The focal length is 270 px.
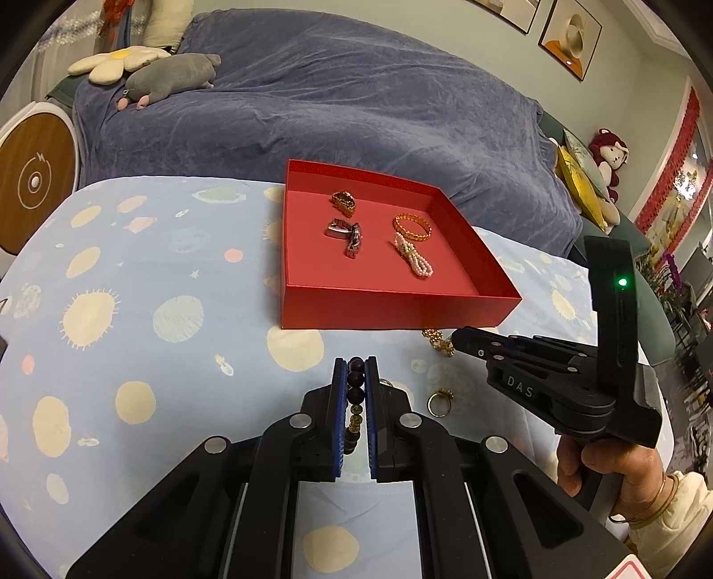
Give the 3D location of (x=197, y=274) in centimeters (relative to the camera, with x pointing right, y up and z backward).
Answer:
(-15.0, 2.3, -22.7)

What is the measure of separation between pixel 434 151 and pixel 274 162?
1.710ft

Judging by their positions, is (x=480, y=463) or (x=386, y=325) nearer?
(x=480, y=463)

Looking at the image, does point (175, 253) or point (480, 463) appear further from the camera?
point (175, 253)

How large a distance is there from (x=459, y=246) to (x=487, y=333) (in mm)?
193

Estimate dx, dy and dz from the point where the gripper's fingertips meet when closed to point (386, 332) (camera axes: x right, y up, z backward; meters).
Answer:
(0.025, 0.005, -0.116)

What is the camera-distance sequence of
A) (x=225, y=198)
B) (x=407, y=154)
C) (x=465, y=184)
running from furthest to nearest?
(x=465, y=184)
(x=407, y=154)
(x=225, y=198)

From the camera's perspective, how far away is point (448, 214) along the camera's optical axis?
1.267 ft

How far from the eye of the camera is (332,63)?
33.17 inches

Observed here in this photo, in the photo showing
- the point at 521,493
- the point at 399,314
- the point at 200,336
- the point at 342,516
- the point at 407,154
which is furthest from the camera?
the point at 407,154

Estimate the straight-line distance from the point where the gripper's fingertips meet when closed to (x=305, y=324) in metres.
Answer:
0.10

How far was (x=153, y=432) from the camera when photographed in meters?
0.13

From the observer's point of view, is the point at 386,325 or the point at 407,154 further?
the point at 407,154

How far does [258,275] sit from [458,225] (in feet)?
0.90

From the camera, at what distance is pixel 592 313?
1.376ft

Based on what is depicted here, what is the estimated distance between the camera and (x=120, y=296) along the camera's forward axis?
0.596ft

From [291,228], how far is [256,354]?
0.543ft

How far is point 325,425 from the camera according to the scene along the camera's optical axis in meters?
0.08

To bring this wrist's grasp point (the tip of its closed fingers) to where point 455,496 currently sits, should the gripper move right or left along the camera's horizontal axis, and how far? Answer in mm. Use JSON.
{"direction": "right", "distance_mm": 22}

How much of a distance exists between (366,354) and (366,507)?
0.12 m

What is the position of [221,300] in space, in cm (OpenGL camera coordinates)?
(-11.8, -0.1, -21.8)

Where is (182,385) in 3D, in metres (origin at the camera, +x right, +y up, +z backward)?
(-0.124, -0.061, -0.160)

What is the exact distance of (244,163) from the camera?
2.355 feet

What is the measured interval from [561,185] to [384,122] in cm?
102.3

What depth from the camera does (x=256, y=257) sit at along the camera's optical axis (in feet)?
0.86

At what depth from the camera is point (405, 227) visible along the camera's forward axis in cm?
38.2

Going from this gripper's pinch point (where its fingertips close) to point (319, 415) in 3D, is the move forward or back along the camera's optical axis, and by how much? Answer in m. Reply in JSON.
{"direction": "back", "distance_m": 0.047}
